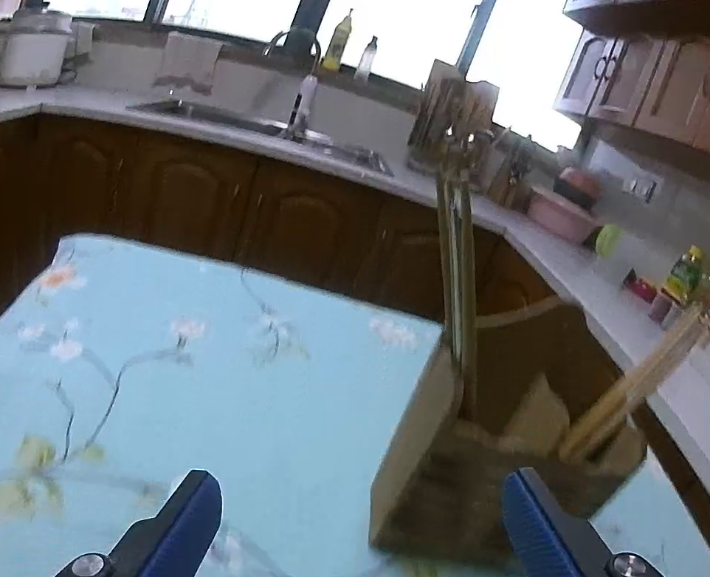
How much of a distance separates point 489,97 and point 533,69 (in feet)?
1.486

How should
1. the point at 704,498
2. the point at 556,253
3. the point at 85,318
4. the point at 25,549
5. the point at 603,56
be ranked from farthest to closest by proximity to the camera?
1. the point at 603,56
2. the point at 556,253
3. the point at 704,498
4. the point at 85,318
5. the point at 25,549

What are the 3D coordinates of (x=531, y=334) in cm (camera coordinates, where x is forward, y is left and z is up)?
(26.9, -11.0, -2.6)

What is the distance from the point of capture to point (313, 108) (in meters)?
1.610

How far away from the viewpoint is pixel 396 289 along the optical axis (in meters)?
1.341

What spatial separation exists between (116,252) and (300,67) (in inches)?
52.04

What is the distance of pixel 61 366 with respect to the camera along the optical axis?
306 mm

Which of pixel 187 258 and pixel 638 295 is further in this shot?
pixel 638 295

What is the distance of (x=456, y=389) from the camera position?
0.221 meters

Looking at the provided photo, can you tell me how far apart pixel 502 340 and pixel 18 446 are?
1.062 ft

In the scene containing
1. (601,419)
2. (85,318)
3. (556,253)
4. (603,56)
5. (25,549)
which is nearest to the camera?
(25,549)

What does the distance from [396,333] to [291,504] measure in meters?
0.295

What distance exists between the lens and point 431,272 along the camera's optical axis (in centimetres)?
132.3

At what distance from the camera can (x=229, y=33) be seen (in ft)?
5.216

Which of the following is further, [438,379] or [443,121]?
[443,121]

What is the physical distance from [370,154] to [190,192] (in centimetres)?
65.3

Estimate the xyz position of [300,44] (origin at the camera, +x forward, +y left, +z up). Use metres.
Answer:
(1.521, 0.198, 0.915)

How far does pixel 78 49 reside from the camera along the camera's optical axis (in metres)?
1.371

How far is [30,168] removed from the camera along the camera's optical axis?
108.4 cm

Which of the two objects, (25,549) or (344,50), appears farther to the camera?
(344,50)

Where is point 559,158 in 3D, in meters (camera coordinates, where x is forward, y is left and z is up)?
(1.773, -0.865, 0.583)

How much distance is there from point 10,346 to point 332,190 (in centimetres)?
98.4

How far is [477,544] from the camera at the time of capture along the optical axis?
0.263 m
